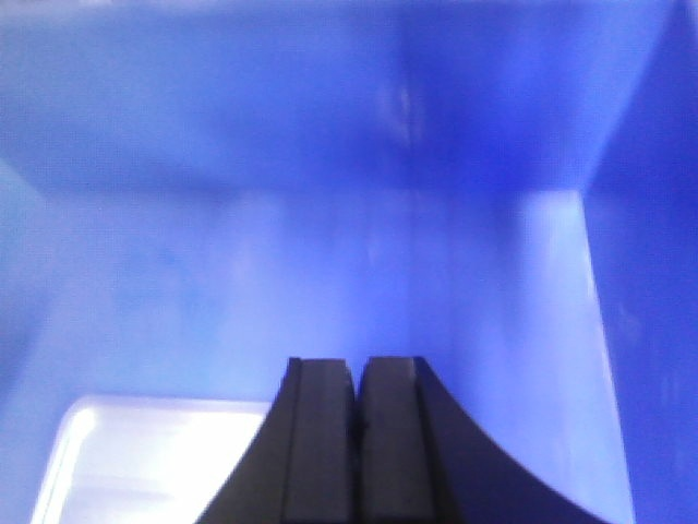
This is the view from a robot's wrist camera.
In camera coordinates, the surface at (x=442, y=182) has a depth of 37 cm.
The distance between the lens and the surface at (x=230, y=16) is 27 cm.
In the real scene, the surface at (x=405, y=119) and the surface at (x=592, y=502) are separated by 23 cm, point to point.
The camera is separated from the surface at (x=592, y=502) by 28 cm.
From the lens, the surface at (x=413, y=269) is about 36 cm away.
